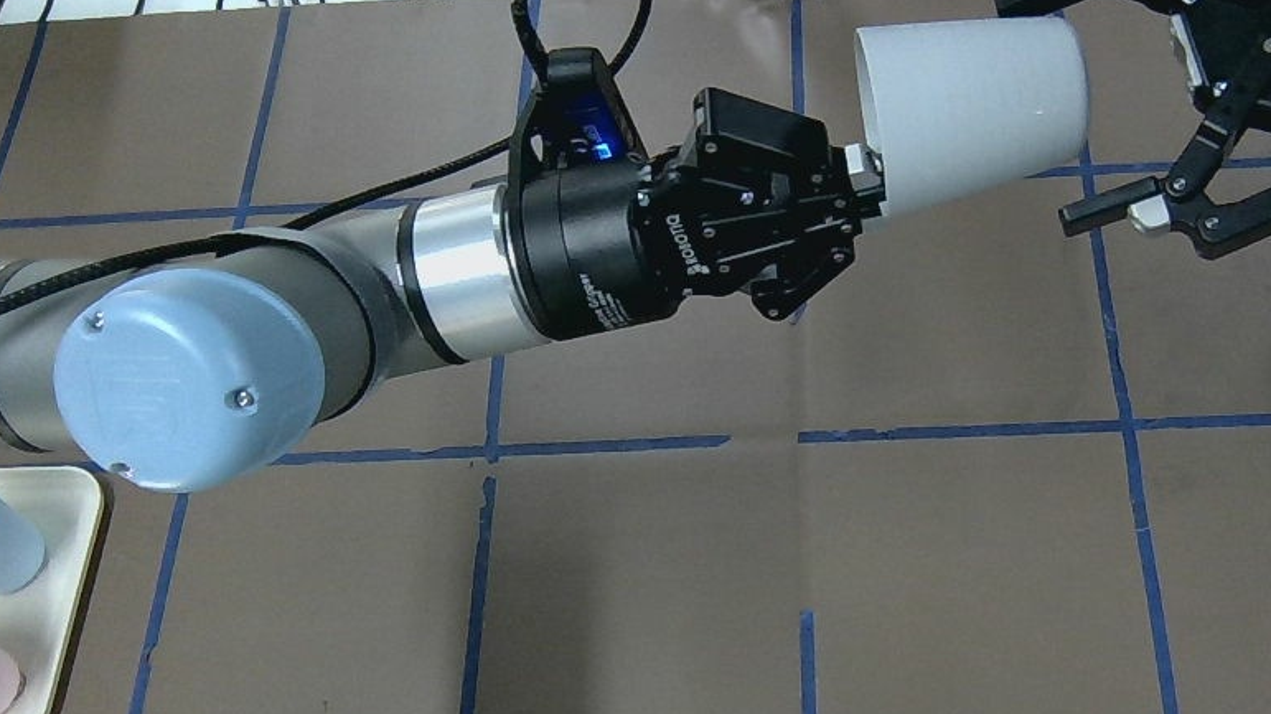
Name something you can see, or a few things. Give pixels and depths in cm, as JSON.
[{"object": "cream plastic tray", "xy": [38, 624], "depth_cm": 85.1}]
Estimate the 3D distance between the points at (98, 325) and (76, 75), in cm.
87.8
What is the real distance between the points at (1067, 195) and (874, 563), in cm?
36.2
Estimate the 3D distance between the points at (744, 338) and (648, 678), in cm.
28.2
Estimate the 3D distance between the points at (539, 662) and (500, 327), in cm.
38.0
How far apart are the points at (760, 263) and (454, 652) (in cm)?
44.8
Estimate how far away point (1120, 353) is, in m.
0.900
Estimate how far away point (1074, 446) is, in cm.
86.7
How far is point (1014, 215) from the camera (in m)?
0.953
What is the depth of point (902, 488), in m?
0.863
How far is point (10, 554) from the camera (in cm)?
83.7
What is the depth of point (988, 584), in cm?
83.0
